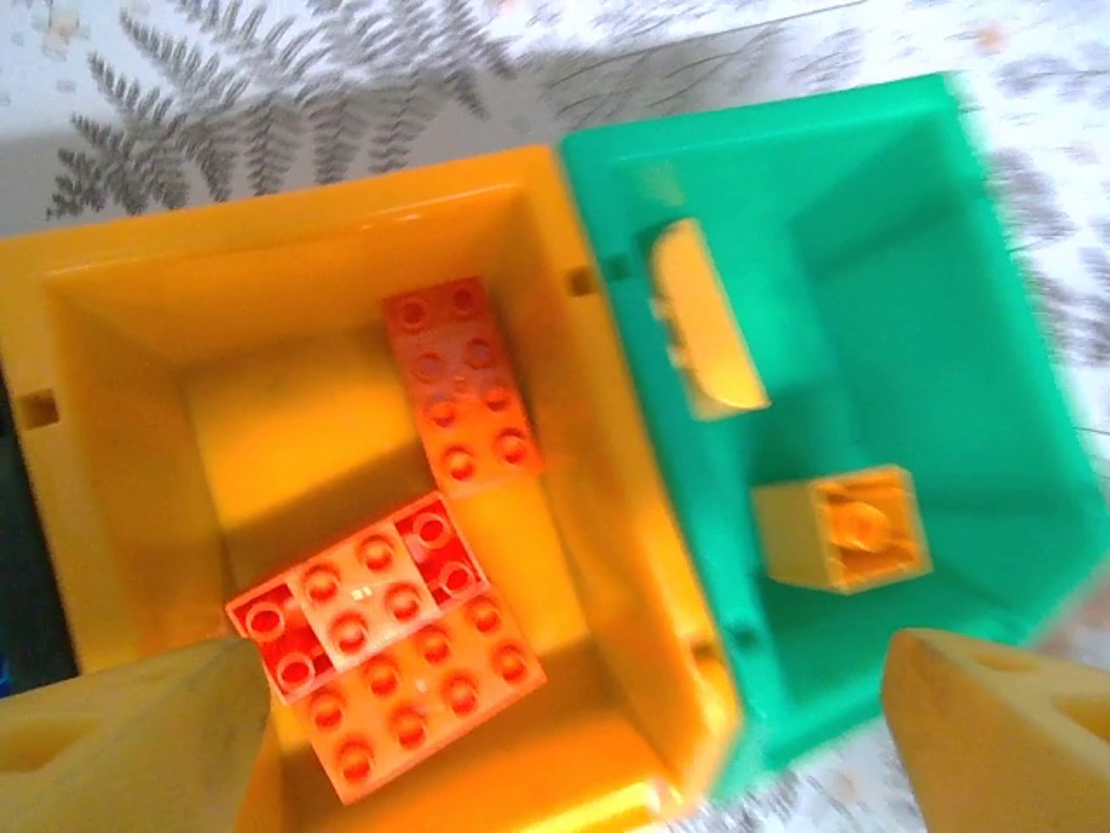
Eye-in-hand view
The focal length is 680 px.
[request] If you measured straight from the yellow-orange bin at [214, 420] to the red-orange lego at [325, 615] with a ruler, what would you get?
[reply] 0.070 m
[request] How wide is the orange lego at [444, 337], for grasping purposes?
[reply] 0.031 m
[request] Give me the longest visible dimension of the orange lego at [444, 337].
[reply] 0.061 m
